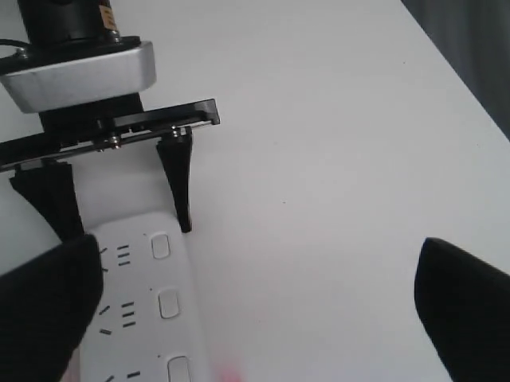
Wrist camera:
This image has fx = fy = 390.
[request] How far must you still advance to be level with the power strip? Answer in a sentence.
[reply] Counting only the direction the gripper points, the power strip is ahead of the jaw tips by 3.8 in.
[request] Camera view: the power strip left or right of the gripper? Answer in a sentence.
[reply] Relative to my fingers, the power strip is on my left.
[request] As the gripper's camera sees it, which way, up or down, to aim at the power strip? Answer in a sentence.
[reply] To face the power strip head-on, the arm should shift in its camera frame down.
